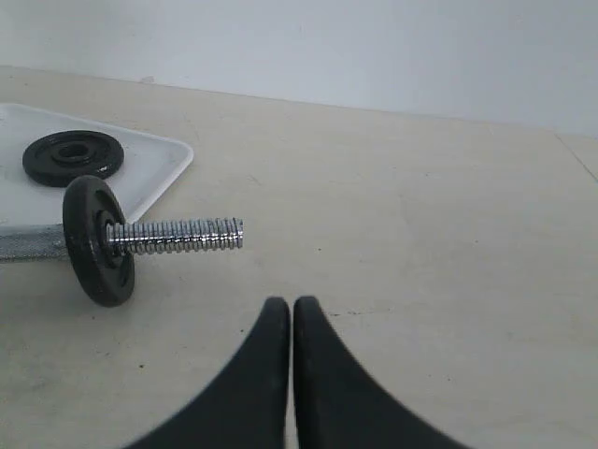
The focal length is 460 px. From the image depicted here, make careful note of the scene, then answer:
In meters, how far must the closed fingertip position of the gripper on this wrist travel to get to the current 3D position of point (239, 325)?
0.219

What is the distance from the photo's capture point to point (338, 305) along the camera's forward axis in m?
0.353

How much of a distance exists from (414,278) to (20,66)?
24.11 inches

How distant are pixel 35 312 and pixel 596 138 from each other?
0.712 m

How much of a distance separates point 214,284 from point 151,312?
5.0cm

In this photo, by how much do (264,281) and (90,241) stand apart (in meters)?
0.143

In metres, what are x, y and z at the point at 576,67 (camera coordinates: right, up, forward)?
(0.361, 0.175, 0.603)

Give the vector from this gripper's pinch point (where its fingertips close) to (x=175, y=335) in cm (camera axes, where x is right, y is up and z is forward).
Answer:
(-8.3, -5.8, 19.6)

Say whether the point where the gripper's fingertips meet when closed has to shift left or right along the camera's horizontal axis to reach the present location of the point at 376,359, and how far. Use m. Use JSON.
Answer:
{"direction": "right", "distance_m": 0.054}

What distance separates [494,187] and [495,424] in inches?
11.69

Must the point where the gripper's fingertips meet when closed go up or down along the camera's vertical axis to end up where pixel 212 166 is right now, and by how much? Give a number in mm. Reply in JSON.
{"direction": "up", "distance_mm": 72}

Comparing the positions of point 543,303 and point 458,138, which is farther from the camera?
point 458,138

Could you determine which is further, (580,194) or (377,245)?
(580,194)

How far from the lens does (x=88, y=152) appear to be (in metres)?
0.465

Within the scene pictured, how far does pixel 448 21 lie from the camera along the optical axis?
1.897 feet

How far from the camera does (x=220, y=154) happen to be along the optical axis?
0.520m

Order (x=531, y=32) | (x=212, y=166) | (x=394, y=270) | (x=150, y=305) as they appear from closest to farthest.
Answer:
(x=150, y=305) < (x=394, y=270) < (x=212, y=166) < (x=531, y=32)

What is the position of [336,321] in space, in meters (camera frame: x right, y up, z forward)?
(0.029, -0.087, 0.340)

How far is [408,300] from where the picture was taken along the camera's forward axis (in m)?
0.364

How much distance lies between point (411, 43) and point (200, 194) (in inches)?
13.56

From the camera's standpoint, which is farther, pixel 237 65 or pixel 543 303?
pixel 237 65

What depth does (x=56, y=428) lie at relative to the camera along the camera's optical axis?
25.8 cm

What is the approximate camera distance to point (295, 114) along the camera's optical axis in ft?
2.057

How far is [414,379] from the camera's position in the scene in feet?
1.006

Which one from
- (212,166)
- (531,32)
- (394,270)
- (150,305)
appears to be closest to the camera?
(150,305)

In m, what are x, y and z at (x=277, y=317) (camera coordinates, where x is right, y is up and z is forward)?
(-0.005, -0.026, 0.103)

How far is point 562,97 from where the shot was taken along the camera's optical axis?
0.631 meters
